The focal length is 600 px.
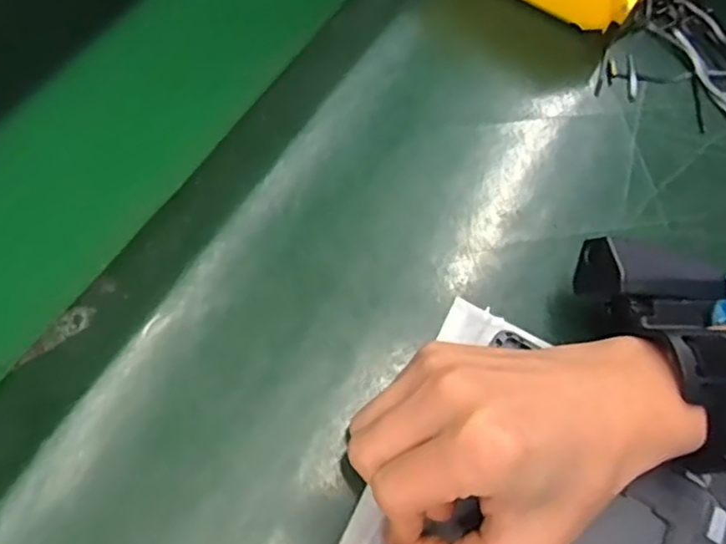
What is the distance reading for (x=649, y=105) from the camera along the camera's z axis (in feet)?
1.330

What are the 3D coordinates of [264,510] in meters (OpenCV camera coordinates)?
(-0.048, 0.108, 0.296)

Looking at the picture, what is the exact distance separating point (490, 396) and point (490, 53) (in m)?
0.272

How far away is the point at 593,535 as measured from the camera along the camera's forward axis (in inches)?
11.96

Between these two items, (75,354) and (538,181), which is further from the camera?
(538,181)

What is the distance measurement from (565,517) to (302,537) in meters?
0.115

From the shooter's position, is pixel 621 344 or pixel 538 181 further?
pixel 538 181

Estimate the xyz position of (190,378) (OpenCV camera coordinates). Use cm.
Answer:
(-9.0, 5.3, 31.3)

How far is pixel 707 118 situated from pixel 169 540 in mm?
407

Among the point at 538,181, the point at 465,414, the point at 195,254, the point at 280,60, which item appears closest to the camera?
the point at 465,414

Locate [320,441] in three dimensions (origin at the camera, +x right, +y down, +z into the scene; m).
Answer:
(-0.023, 0.081, 0.311)

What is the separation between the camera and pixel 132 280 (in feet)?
1.066

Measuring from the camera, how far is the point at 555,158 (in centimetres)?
38.4

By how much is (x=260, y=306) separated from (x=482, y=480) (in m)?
0.149

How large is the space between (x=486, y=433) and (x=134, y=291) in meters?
0.196

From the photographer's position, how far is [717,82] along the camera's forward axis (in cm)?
42.1

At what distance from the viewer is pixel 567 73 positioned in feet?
1.388

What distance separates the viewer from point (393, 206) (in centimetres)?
36.3

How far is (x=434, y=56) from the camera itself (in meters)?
0.414

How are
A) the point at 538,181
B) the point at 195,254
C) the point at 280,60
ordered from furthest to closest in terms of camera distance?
the point at 280,60, the point at 538,181, the point at 195,254

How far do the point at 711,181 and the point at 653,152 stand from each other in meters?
0.038

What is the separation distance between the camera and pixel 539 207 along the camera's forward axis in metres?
0.373

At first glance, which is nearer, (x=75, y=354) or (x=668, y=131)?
(x=75, y=354)
